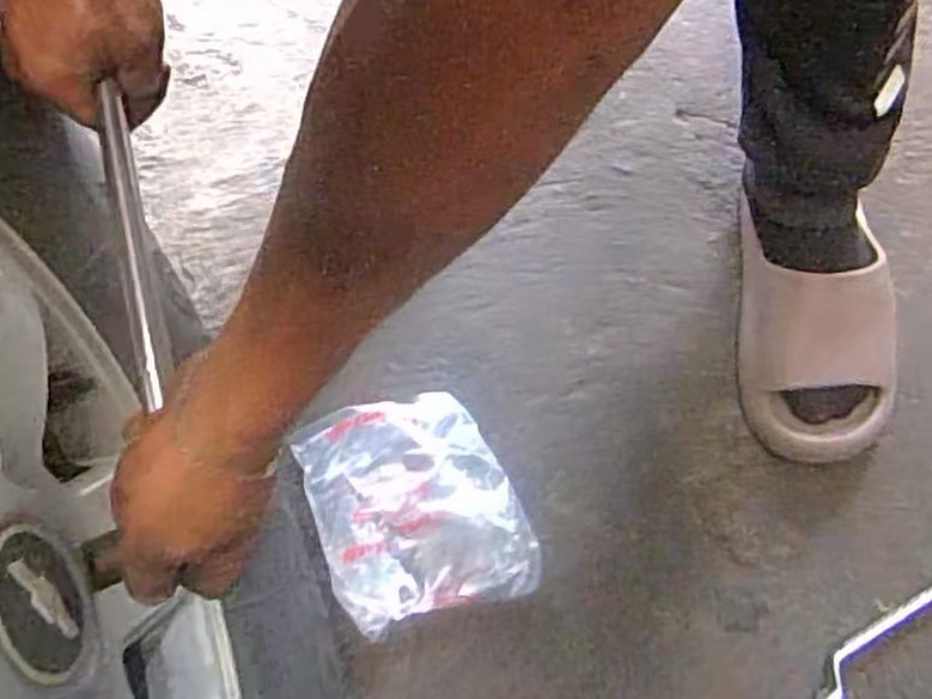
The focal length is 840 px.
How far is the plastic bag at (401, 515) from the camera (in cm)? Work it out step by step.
Edges: (385, 400), (449, 609)
Actual size ≈ 17.4 cm
Size in the image = √((449 − 385)² + (609 − 400)²) = 219 px
Depth = focal length × actual size ÷ size in the image = 840 × 17.4 ÷ 219 = 66.7 cm
